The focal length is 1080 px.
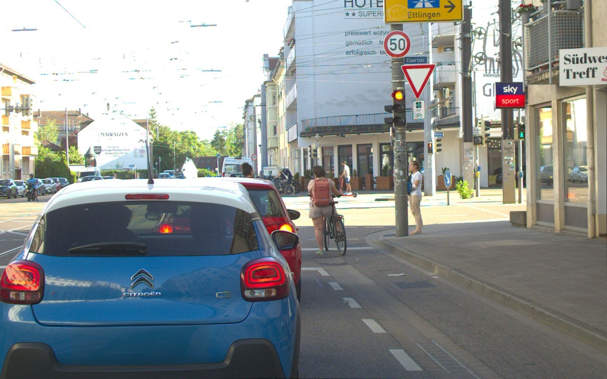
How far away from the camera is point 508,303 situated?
12.1 meters

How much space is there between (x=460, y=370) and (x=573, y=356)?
102 cm

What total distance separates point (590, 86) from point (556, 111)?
530cm

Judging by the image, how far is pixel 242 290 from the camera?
5.68 m

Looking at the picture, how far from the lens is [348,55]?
73916 millimetres

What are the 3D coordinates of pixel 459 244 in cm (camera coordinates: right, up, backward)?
(286, -106, -1965)

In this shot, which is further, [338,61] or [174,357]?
[338,61]

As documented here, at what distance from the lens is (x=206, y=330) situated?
5.56 metres

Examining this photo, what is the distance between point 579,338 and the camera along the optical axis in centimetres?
965

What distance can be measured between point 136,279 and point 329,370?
3.18 metres

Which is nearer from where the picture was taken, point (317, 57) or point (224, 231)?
point (224, 231)

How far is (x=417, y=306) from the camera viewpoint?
1254cm

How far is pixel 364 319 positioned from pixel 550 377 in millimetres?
3597

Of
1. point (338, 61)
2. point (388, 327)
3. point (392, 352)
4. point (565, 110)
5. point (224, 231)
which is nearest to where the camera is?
point (224, 231)

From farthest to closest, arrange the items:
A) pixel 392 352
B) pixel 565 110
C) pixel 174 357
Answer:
1. pixel 565 110
2. pixel 392 352
3. pixel 174 357

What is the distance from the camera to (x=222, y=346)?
556 centimetres

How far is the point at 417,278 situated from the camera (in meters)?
15.6

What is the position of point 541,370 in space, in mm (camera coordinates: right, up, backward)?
(1837, -1411, -8299)

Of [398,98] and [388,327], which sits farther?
[398,98]

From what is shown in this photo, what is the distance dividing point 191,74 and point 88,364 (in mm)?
40708

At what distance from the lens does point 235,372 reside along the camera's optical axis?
5548 mm

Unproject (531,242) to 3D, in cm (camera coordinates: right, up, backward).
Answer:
(411, -100, -1938)

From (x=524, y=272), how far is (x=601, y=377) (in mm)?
6623
